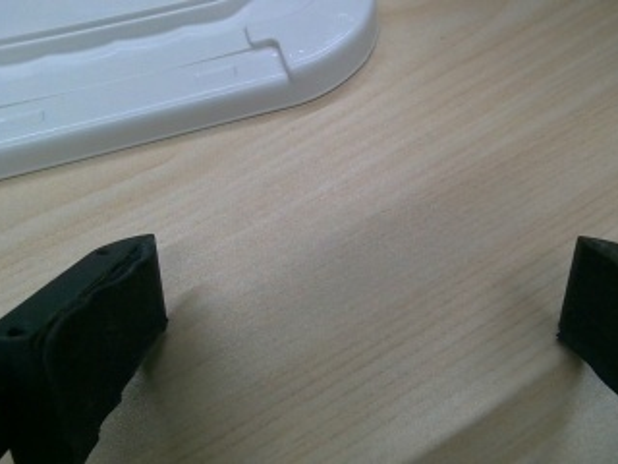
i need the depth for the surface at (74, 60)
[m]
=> 0.130 meters
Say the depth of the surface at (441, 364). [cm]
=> 9.6 centimeters
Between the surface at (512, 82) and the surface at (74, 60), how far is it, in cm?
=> 13.7 centimeters
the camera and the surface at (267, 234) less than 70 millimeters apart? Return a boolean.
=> False
